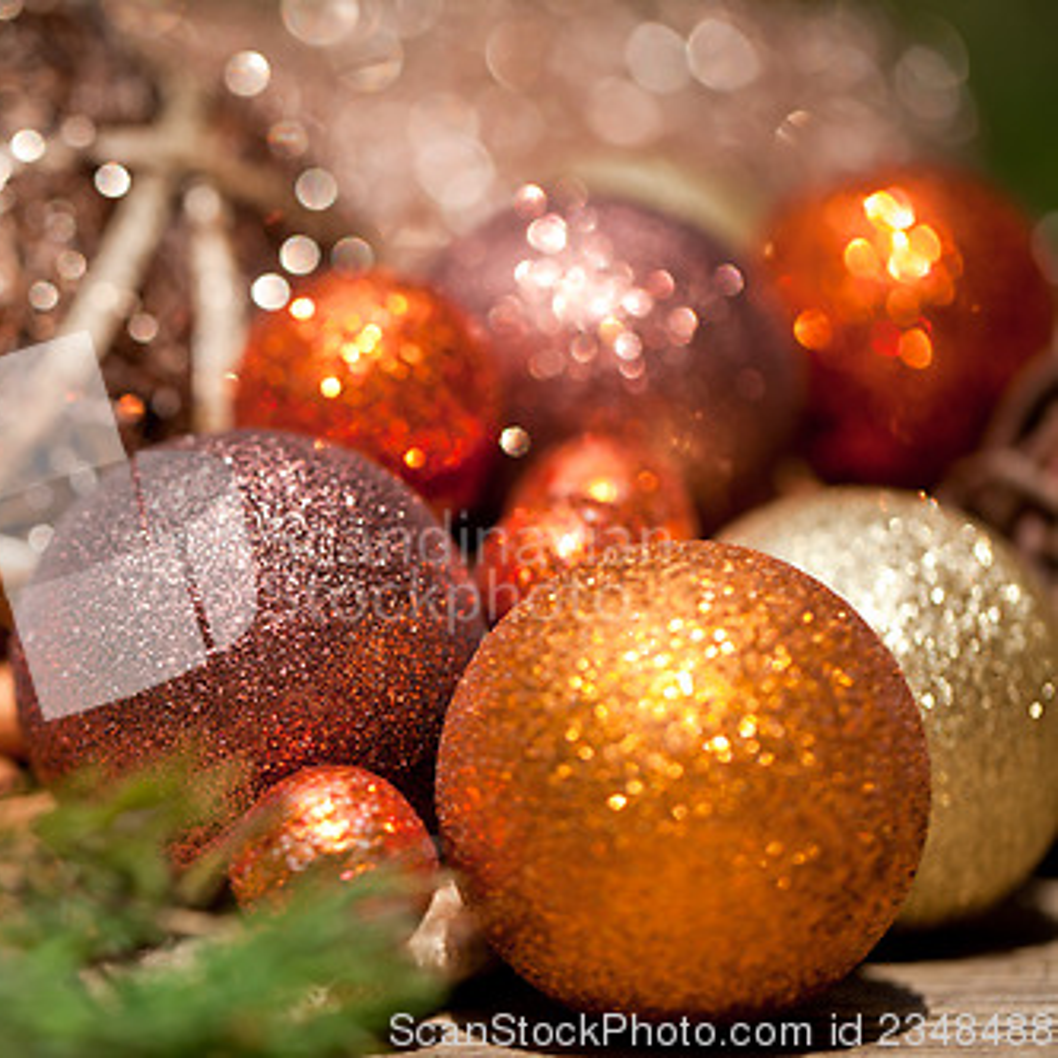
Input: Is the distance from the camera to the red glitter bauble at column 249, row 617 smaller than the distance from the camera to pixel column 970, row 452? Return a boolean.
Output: true
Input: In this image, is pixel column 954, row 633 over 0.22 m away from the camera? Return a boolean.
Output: true
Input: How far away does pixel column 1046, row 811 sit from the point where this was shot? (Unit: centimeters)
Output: 33.6
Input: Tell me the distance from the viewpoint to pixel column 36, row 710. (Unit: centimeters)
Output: 32.2
